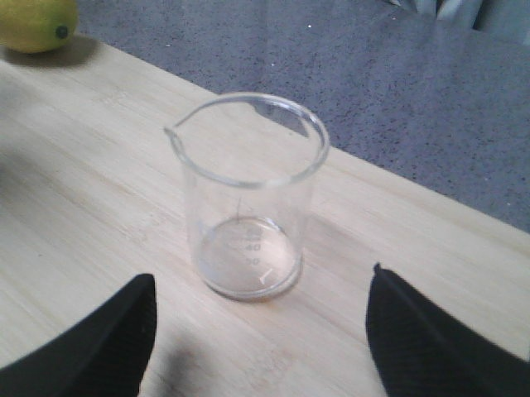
What's the approach-axis offset to the lemon located at [34, 25] from the fingertips? (in millimetres) Digits only. -> 173
What's the planar correction from the current tool axis to the lemon located at [34, 25]? (in millimetres) Digits only. Use signs: + is right and up. -> -141, +77
